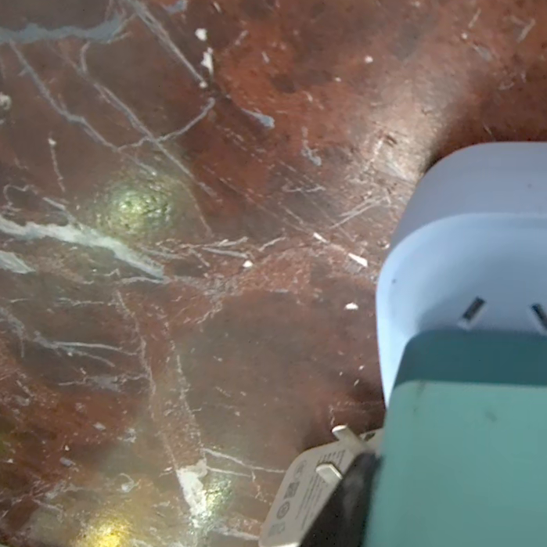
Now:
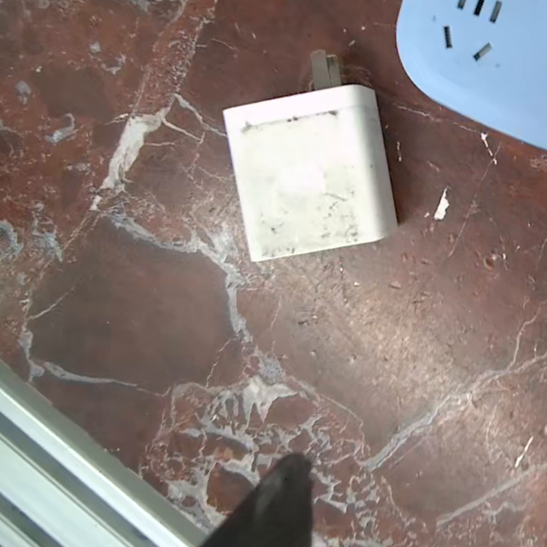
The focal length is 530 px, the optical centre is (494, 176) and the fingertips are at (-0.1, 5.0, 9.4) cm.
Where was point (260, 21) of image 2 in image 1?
[241, 380]
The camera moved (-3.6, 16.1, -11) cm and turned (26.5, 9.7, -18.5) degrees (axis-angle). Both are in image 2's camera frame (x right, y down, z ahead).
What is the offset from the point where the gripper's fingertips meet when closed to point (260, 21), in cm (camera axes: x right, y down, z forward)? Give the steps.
In image 1: (241, 380)
Lens distortion: small
Without the rotation = (241, 380) rotated by (-26.5, -9.7, 18.5) degrees = (-131, 633)
Shift in y = 633 - 21 = 612 px
Pixels from centre = 633 - 176 = 457 px
Depth = (focal length * move down - pixels from centre * move ahead) / shift = (530 * 16.1 - 457 * (-11)) / 612 = (8533 - (-5027)) / 612 = 13560 / 612 = 22.2 cm
Right of the camera ~ -9.8 cm
Down from the camera ~ -6.1 cm
From the fingertips = (right, down, depth) - fingertips = (-9.8, -6.1, 22.2) - (-0.1, 5.0, 9.4) = (-9.7, -11.1, 12.8) cm
Is that point where the fingertips would close? no
